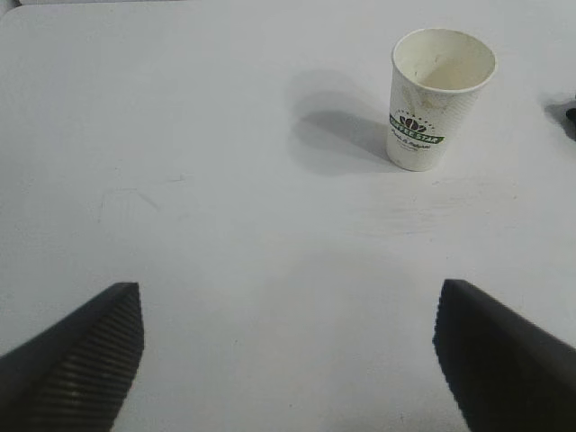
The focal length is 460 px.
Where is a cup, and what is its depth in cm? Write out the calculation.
Location: (443, 67)
Opposite edges: (387, 151), (461, 33)
Size in the image = sqrt((461 - 387)^2 + (151 - 33)^2) = 139 px
Physical size: about 12.5 cm
Distance from the camera = focal length * physical size / size in the image = 460 * 12.5 / 139 = 41.4 cm
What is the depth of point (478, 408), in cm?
10.2
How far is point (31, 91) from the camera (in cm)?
53.6
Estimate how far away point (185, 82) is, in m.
0.548
